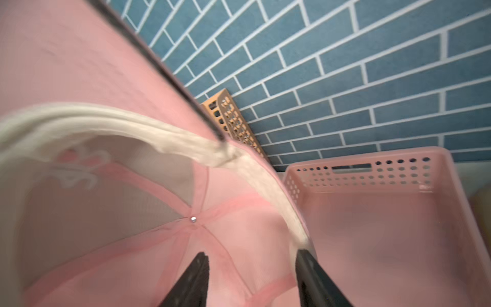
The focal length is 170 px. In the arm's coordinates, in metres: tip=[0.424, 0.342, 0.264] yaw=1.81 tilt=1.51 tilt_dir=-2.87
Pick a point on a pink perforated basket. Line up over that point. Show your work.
Pink perforated basket: at (372, 173)
Spot straight below the gripper: (248, 257)
Error right in the image ≈ 0.158 m
Error up in the image ≈ 0.221 m
Image right, in the arm's axes = (cos(yaw), sin(yaw)) = (cos(1.81), sin(1.81)) = (-0.237, 0.972)
Image up, in the arm's axes = (-sin(yaw), cos(yaw)) = (-0.972, -0.237)
Move = error right × image right + error up × image up = 0.158 × (-0.237, 0.972) + 0.221 × (-0.972, -0.237) = (-0.252, 0.101) m
Goal = tip + move = (0.424, 0.342) + (-0.252, 0.101) = (0.172, 0.443) m
Length of the move = √((-0.252)² + 0.101²) = 0.271 m
Lined up to begin with (within 0.02 m)? 0.271 ≥ 0.02, so no
